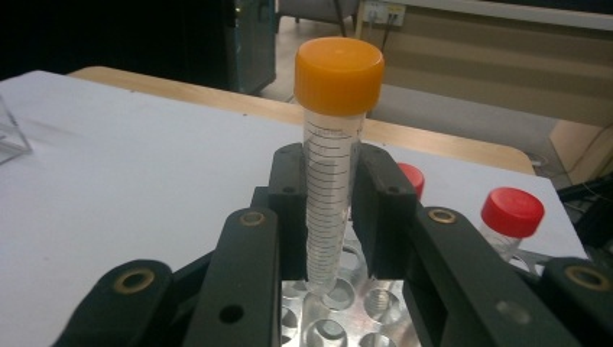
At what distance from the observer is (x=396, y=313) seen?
148 millimetres

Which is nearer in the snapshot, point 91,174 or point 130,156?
point 91,174

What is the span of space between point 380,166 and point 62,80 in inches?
24.73

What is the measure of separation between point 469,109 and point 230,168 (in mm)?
2114

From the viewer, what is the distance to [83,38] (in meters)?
1.042

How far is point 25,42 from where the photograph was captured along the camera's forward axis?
88.3 cm

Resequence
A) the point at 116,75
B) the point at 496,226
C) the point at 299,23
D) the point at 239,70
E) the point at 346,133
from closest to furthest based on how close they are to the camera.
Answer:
the point at 346,133
the point at 496,226
the point at 116,75
the point at 239,70
the point at 299,23

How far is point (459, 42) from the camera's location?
1274 millimetres

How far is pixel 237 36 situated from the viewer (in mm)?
1576

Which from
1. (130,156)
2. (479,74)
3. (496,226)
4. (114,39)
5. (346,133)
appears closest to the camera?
(346,133)

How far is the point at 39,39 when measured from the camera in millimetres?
917

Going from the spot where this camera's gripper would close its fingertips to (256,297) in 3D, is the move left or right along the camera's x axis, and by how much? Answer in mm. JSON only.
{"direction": "left", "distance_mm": 17}

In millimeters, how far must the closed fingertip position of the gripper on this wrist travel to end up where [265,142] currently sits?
297

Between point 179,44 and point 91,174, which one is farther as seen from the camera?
point 179,44

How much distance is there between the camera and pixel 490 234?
13.3 cm

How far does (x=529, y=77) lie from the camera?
1249mm

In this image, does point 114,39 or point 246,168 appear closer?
point 246,168

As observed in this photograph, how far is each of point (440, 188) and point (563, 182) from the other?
158.8cm

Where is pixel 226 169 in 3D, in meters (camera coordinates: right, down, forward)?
(-0.090, -0.004, 0.353)

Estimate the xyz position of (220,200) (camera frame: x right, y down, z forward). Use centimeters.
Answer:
(-8.5, 2.7, 31.3)

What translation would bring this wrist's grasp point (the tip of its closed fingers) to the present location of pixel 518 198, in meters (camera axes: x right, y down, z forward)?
(0.079, 0.004, 0.016)

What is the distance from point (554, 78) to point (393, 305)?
1484 millimetres

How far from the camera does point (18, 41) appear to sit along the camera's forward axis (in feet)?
2.841

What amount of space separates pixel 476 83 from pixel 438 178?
3.910 feet

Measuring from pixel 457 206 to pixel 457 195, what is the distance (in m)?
0.017

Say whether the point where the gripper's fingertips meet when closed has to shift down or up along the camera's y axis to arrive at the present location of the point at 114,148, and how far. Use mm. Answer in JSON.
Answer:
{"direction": "up", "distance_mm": 37}

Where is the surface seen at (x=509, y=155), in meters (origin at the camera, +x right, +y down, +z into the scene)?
(0.288, -0.025, 0.443)
